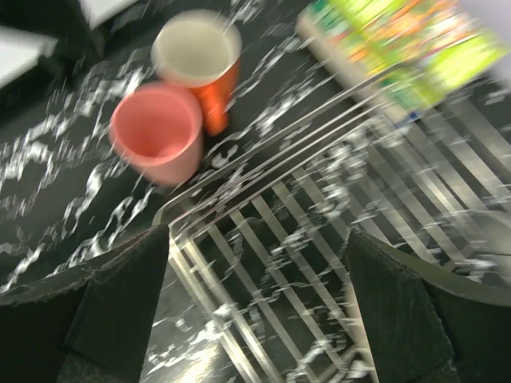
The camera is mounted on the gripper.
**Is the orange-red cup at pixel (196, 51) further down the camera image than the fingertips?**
no

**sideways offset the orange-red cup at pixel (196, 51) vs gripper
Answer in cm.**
7.0 centimetres to the left

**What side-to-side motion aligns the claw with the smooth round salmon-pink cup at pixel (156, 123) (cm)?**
10.9 centimetres to the left

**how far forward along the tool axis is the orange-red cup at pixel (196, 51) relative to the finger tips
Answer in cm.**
27.9 centimetres

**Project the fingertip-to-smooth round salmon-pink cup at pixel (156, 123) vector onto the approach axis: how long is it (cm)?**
19.9 centimetres

